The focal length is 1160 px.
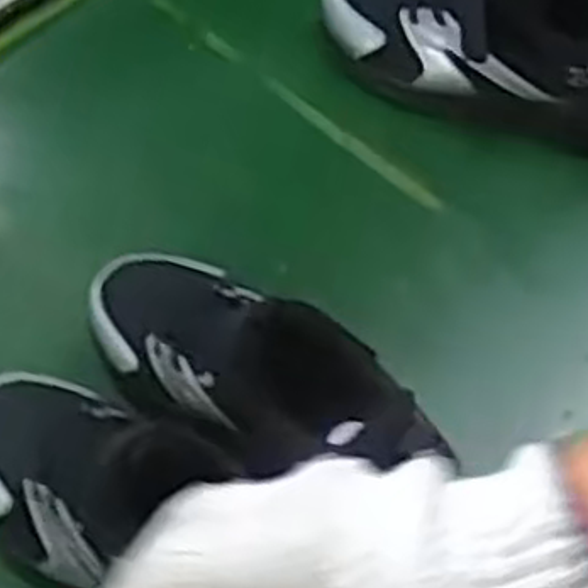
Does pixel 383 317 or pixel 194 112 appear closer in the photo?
pixel 383 317

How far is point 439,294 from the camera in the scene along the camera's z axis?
28.30 inches

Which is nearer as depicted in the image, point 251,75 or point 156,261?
point 156,261

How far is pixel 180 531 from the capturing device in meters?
0.376

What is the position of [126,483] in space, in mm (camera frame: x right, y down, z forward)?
(-75, 85, 558)

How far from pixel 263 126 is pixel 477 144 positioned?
0.153 meters

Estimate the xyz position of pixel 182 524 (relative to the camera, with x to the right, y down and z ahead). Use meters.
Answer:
(-0.034, 0.071, 0.379)

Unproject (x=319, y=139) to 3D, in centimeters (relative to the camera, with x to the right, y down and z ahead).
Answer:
(1.7, -10.5, 79.2)

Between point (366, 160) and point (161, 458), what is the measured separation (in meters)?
0.283

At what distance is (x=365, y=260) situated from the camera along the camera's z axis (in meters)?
0.731

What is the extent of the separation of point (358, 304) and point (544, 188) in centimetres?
13.9

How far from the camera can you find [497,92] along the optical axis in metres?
0.743

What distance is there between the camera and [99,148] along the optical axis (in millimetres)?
813

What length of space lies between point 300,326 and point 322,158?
19.5 cm

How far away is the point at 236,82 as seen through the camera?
32.29 inches

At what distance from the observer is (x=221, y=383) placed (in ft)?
1.988

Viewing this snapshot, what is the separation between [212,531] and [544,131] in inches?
17.79

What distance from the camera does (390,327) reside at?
28.38 inches

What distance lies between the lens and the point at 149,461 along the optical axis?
0.554 m

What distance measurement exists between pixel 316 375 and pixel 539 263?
188 millimetres
